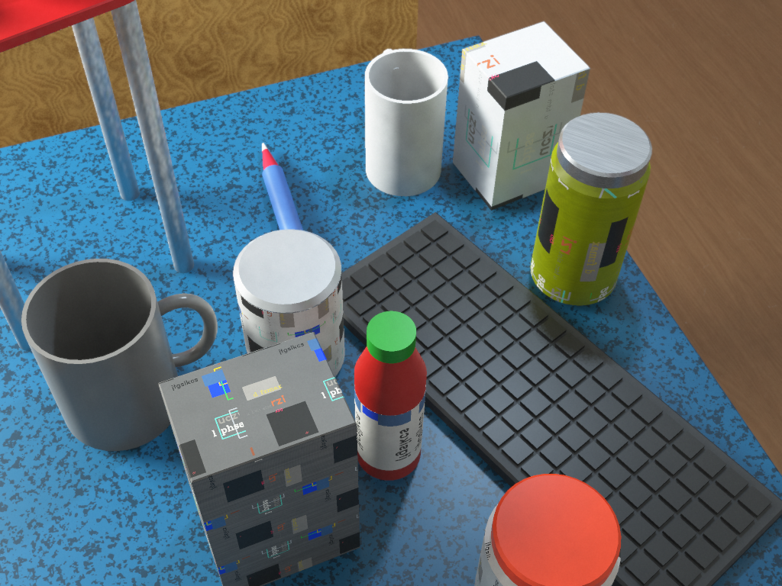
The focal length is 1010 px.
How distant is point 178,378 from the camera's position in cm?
56.6

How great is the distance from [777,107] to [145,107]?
1.85 meters

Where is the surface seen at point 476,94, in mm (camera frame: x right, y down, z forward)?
(69, -160, 814)

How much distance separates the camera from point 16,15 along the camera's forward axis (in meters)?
0.59

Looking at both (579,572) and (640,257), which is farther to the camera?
(640,257)

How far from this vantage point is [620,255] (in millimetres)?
770

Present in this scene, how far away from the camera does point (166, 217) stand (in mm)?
771

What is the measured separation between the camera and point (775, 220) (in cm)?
199.8

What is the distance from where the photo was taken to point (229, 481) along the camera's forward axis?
542 mm

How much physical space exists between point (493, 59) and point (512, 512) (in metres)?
0.38

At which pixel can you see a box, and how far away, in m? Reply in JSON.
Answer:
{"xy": [269, 460], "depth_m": 0.542}

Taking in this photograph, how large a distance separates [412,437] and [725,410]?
0.25 meters

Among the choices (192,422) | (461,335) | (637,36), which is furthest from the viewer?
(637,36)

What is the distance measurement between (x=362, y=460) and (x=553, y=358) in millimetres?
165

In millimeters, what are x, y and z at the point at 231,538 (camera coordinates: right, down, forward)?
(-94, 144, 593)

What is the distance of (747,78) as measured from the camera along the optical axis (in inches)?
88.96

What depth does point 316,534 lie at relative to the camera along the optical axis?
2.087 ft

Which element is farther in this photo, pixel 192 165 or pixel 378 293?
pixel 192 165
